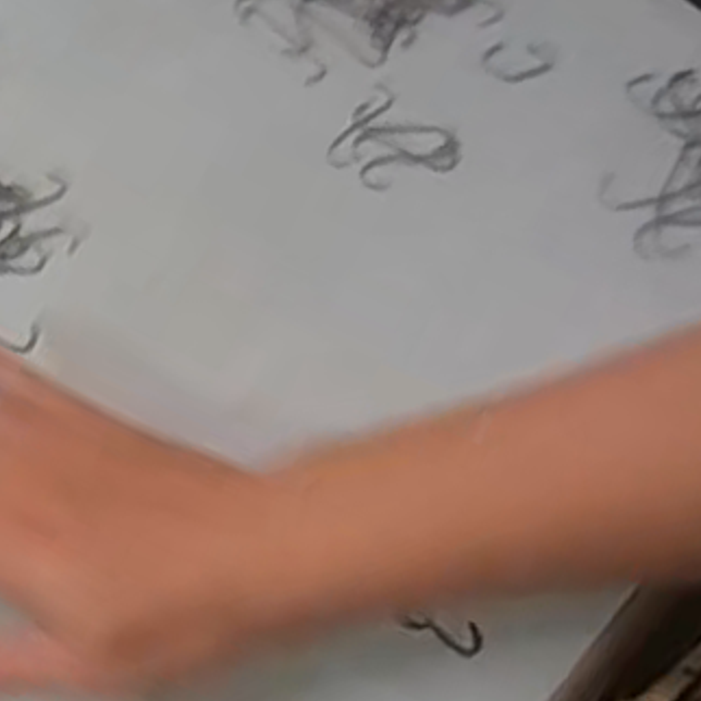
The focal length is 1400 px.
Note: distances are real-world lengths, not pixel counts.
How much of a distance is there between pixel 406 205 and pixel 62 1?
0.15 meters

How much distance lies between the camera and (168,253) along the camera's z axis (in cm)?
49.9

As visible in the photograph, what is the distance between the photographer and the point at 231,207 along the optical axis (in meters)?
0.51

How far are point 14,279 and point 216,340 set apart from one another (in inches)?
2.94

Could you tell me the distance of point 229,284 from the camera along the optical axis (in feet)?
1.63

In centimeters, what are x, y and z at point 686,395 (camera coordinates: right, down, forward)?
(8.9, 1.2, 38.0)

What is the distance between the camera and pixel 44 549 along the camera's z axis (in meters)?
0.38

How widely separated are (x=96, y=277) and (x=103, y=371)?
0.04 meters

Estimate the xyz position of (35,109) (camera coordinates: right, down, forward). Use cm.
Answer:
(-11.7, -8.9, 51.0)

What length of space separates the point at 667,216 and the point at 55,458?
0.24 meters

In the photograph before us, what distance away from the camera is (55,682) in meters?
0.38

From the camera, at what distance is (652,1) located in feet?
1.80

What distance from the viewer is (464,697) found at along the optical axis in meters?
0.45

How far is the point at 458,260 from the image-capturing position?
504 mm

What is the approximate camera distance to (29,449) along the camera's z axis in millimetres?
405

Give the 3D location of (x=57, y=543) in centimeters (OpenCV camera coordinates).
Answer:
(-8.1, 5.3, 38.6)
